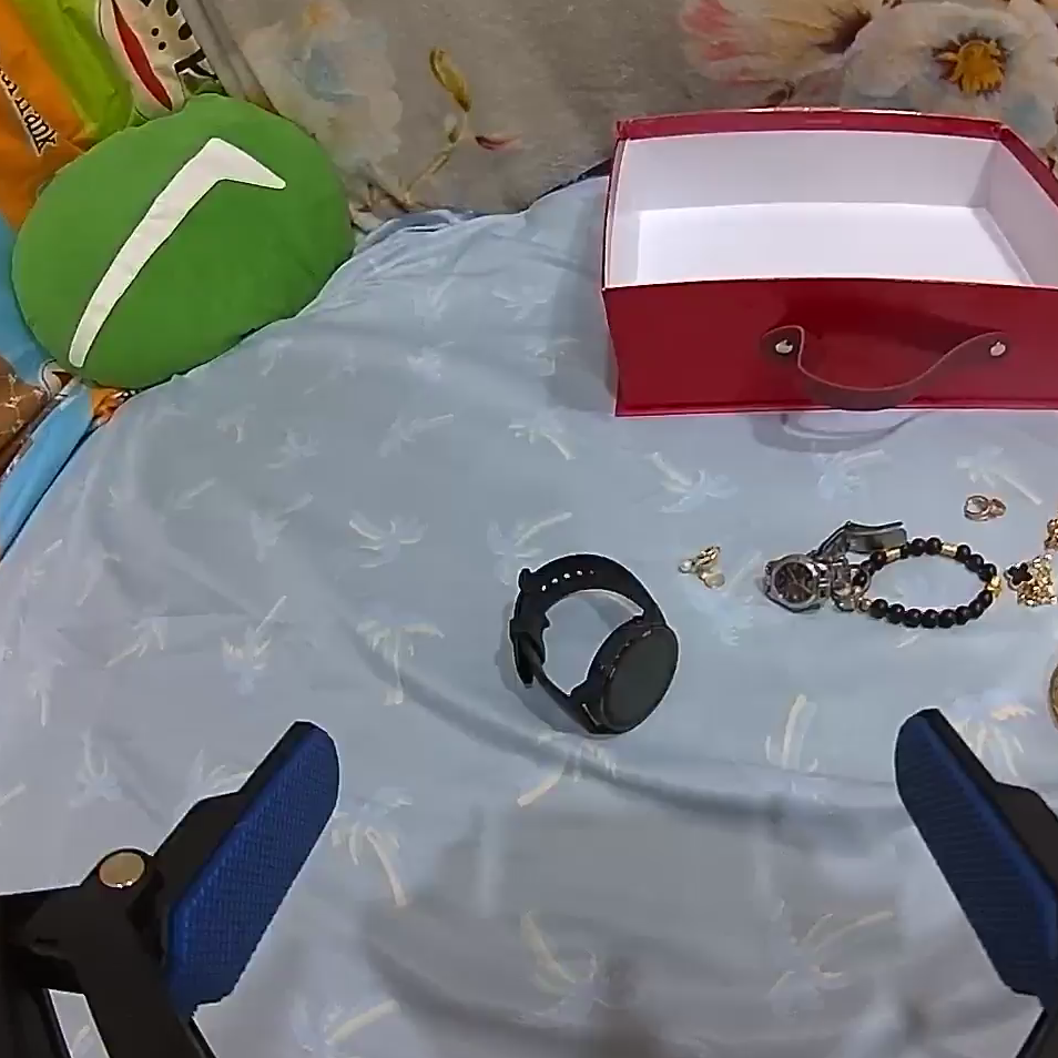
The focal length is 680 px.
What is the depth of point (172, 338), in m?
0.528
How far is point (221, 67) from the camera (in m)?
0.520
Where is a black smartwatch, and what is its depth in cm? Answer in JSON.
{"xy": [632, 669], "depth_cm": 25.0}
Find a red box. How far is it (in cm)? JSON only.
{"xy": [786, 258], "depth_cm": 48.3}
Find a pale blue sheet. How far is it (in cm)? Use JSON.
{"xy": [669, 979], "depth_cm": 19.3}
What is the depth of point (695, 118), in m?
0.471
